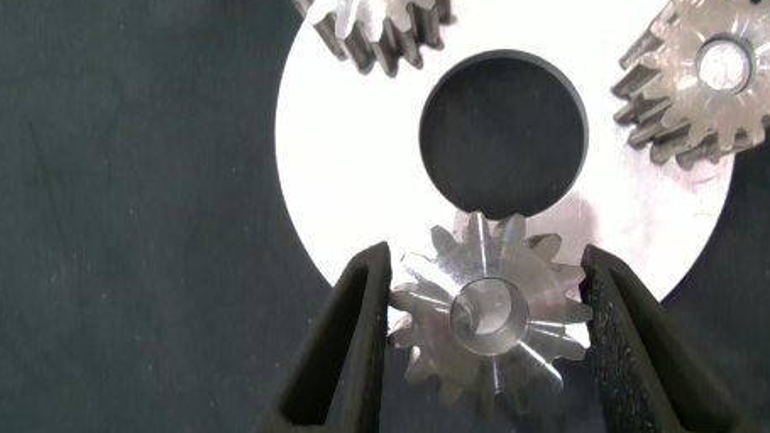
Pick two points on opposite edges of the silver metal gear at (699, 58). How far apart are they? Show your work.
Actual size ≈ 4.0 cm
Endpoints: (663, 11), (762, 141)
Size in pixels = sqrt((762 - 663)^2 + (141 - 11)^2) = 163 px
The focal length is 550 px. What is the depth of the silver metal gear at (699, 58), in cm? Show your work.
Depth = focal length * actual size / size in pixels = 550 * 4.0 / 163 = 13.5 cm
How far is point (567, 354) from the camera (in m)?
0.111
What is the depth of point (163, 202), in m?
0.175
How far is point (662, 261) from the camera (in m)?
0.166
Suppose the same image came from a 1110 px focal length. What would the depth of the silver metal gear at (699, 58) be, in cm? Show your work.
Depth = focal length * actual size / size in pixels = 1110 * 4.0 / 163 = 27.2 cm
